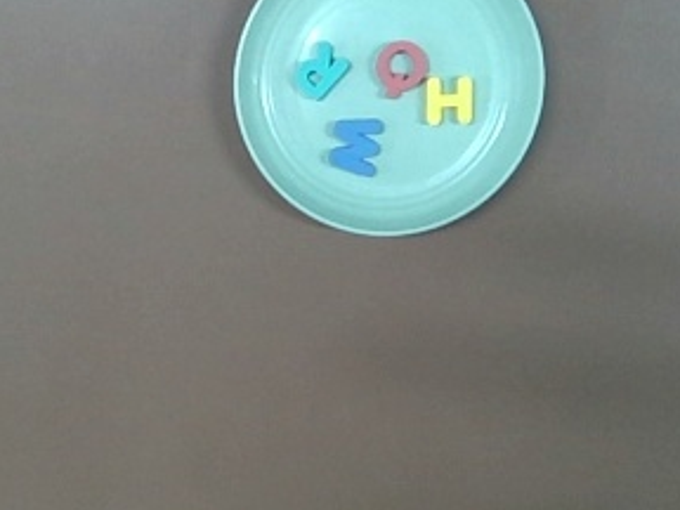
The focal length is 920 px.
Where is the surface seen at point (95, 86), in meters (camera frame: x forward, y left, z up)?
(0.614, 0.169, 0.116)

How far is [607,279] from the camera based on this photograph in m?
0.65

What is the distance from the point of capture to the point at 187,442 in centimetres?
67.2

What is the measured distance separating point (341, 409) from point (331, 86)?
232 mm

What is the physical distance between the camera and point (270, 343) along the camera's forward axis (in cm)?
65.7

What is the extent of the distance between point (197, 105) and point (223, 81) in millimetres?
24

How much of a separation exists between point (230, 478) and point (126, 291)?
15.9cm

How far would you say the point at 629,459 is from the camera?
683mm

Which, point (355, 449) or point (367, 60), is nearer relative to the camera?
point (367, 60)

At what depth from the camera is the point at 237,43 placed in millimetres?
613

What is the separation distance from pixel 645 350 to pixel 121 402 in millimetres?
375

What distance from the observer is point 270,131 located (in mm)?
612

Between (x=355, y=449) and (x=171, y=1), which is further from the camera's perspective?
(x=355, y=449)

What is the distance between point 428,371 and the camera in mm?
665

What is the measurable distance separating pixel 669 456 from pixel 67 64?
1.666ft

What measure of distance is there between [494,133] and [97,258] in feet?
0.94

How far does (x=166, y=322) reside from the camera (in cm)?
65.2

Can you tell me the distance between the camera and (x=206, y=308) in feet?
2.13

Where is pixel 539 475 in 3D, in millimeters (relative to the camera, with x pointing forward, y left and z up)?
(684, -142, -159)

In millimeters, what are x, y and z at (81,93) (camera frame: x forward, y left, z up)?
(615, 179, 112)

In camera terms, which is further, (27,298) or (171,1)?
(27,298)
